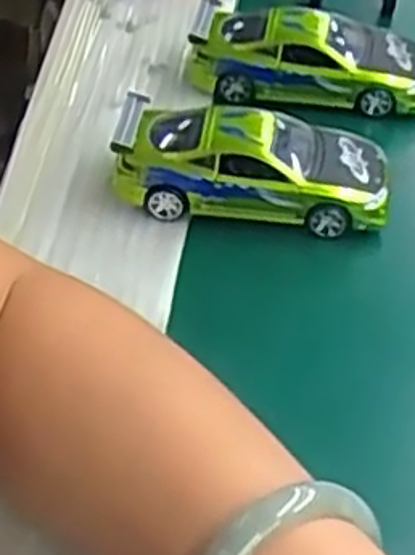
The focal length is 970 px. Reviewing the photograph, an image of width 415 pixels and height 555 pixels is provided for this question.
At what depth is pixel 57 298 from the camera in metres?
0.330

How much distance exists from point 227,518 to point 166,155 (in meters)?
0.224

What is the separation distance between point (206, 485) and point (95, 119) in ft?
0.998

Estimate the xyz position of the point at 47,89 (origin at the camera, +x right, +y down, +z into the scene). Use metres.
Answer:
(-0.093, -0.109, 0.561)

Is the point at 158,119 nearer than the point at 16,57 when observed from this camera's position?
Yes

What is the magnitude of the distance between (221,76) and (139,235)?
114 millimetres

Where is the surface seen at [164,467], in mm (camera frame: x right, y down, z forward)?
(-12, 54, 278)

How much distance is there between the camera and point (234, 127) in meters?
0.455

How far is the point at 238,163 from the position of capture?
44.5 centimetres

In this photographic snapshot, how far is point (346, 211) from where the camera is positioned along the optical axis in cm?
44.7

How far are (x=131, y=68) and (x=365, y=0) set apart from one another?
0.547 ft

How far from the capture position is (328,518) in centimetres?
25.6

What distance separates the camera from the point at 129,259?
0.467 metres

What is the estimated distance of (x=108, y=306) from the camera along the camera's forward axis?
330 mm

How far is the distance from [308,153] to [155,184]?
0.081 meters

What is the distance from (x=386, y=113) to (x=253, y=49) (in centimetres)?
8.0

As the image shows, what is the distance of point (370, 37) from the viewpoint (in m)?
0.544

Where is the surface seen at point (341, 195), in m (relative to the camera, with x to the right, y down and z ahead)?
(0.062, -0.038, 0.446)

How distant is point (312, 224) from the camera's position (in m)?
0.456
